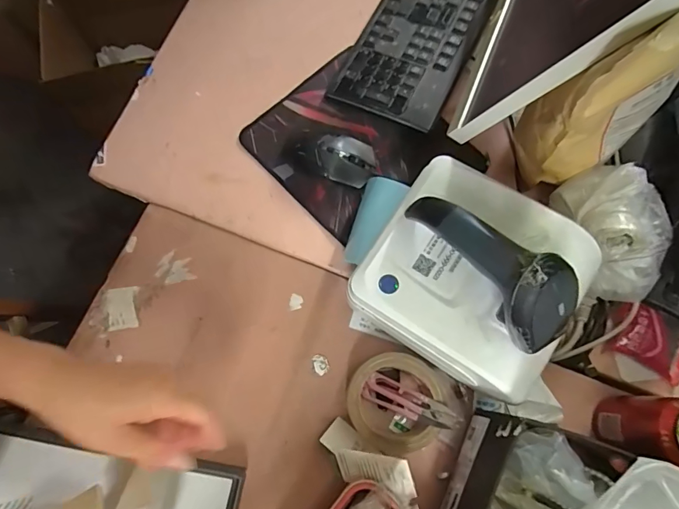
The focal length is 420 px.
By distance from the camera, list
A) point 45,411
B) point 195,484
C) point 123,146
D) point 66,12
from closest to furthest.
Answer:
point 45,411, point 195,484, point 123,146, point 66,12

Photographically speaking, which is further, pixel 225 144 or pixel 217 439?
pixel 225 144

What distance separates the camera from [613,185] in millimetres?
446

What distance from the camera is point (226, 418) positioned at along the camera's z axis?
461 millimetres

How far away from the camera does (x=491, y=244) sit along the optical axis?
332 millimetres

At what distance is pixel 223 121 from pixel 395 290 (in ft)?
1.13

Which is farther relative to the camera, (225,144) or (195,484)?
(225,144)

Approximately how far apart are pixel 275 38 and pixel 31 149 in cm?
106.7

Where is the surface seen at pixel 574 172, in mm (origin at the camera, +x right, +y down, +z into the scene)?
(266, -93, 485)

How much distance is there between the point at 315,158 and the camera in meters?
0.52

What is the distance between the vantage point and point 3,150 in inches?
50.19

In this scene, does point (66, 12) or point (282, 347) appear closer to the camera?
point (282, 347)

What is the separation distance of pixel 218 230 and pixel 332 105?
0.734 feet

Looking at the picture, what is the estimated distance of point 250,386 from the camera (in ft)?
1.56

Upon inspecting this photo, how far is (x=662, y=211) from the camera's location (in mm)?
454

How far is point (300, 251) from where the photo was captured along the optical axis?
0.52 m

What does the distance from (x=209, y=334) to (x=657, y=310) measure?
514 millimetres

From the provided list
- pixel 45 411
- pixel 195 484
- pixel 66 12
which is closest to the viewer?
pixel 45 411

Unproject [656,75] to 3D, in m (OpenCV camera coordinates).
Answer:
(0.272, -0.154, 0.372)

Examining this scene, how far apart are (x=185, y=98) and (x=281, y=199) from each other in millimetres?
199

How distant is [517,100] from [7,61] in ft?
4.65

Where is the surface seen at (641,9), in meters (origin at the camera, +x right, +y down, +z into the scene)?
(0.182, -0.148, 0.261)

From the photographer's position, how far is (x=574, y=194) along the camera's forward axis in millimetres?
476
